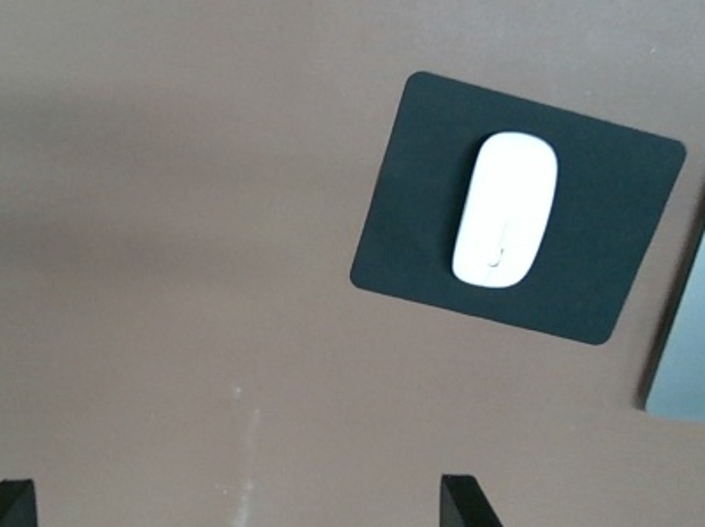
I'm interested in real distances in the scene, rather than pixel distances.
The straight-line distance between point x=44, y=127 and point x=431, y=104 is twenty-seven centimetres.
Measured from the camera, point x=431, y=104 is forty-seven centimetres away.
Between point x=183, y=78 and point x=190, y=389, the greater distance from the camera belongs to point x=190, y=389.
